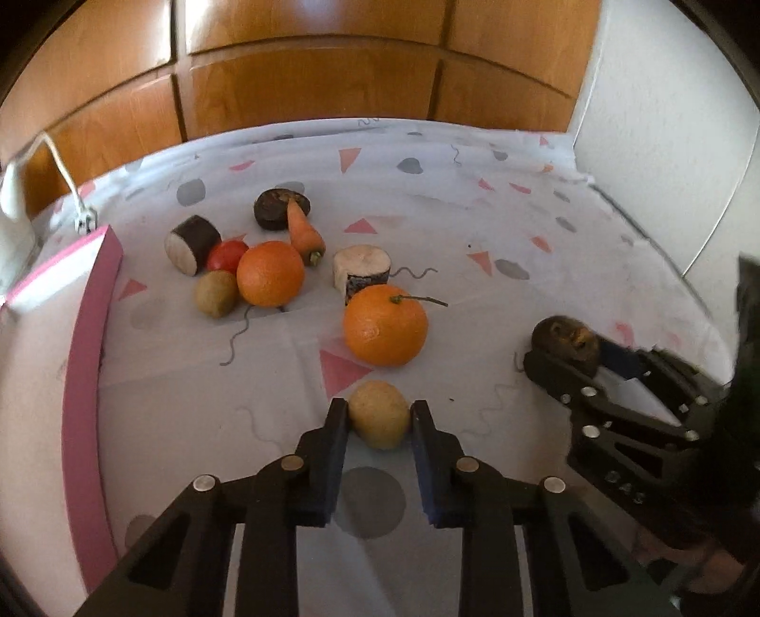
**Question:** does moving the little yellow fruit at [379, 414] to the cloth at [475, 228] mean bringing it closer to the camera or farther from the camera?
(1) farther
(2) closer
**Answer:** (1)

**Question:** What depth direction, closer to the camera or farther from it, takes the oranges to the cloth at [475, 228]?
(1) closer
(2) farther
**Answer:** (2)

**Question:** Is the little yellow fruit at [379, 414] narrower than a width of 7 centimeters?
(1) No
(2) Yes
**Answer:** (2)

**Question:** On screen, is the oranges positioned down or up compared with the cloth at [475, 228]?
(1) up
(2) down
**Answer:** (2)

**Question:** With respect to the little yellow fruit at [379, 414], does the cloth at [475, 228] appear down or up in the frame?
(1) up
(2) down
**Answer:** (1)

